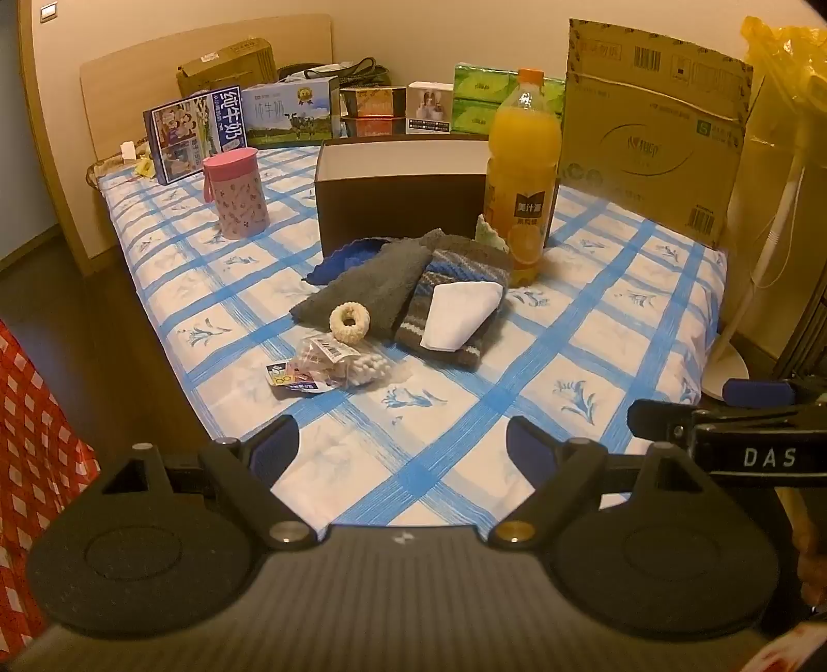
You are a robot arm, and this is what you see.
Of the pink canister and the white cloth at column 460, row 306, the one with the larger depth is the pink canister.
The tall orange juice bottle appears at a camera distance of 38.1 cm.
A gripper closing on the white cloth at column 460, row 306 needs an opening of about 5.4 cm.
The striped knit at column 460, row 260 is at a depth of 41.6 cm.
